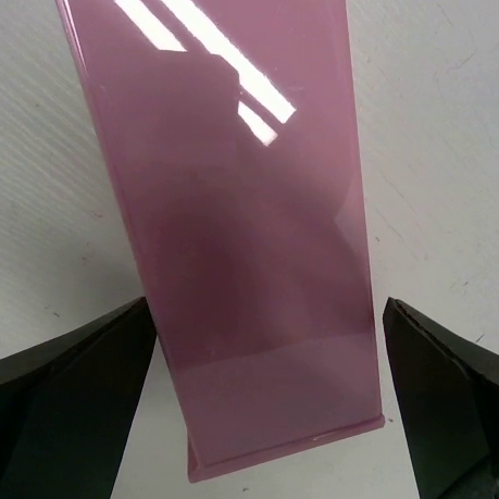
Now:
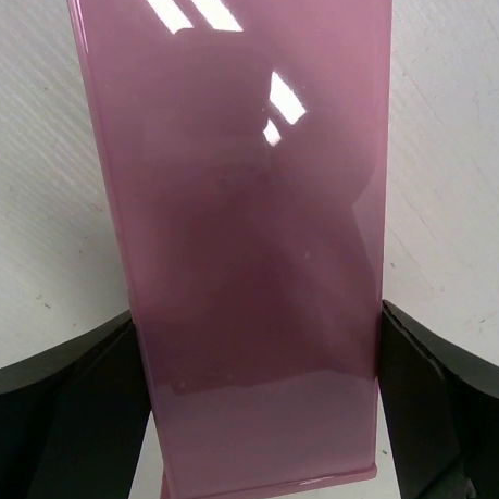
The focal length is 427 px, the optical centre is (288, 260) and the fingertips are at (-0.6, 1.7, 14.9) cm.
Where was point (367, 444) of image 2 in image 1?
[374, 396]
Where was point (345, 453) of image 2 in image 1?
[352, 407]
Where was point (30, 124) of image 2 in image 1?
[25, 140]
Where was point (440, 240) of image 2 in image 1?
[419, 212]
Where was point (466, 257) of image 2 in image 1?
[444, 224]
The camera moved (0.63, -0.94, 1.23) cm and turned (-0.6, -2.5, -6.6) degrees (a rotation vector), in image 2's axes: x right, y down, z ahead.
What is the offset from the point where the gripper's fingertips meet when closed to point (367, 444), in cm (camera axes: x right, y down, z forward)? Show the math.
Same point in image 1: (374, 396)
Lens distortion: small
Without the rotation = (374, 396) rotated by (0.6, 2.5, 6.6) degrees = (377, 402)
Disparity in y = 402 - 444 = -42 px
Pixels from centre = 402 - 260 = 142 px
Depth = (focal length · move down - pixels from centre · move ahead) / disparity = (427 · (-0.94) - 142 · 1.23) / (-42) = (-401.38 - 174.66) / (-42) = -576.04 / (-42) = 13.7 cm
Right of the camera = (x - centre x) · depth / focal length = (367 - 288) · 13.7 / 427 = 2.5 cm
Down from the camera = (y - centre y) · depth / focal length = (444 - 260) · 13.7 / 427 = 5.9 cm
From the fingertips = (right, down, depth) - fingertips = (2.5, 5.9, 13.7) - (-0.6, 1.7, 14.9) = (3.1, 4.2, -1.2) cm
Between the fingers? maybe
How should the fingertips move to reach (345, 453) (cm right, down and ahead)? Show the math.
Same point in image 1: (352, 407)
Lens distortion: small
Without the rotation = (352, 407) rotated by (0.6, 2.5, 6.6) degrees = (354, 410)
Disparity in y = 410 - 453 = -43 px
Pixels from centre = 410 - 260 = 150 px
Depth = (focal length · move down - pixels from centre · move ahead) / disparity = (427 · (-0.94) - 150 · 1.23) / (-43) = (-401.38 - 184.5) / (-43) = -585.88 / (-43) = 13.6 cm
Right of the camera = (x - centre x) · depth / focal length = (345 - 288) · 13.6 / 427 = 1.8 cm
Down from the camera = (y - centre y) · depth / focal length = (453 - 260) · 13.6 / 427 = 6.1 cm
From the fingertips = (right, down, depth) - fingertips = (1.8, 6.1, 13.6) - (-0.6, 1.7, 14.9) = (2.4, 4.4, -1.3) cm
Between the fingers? no
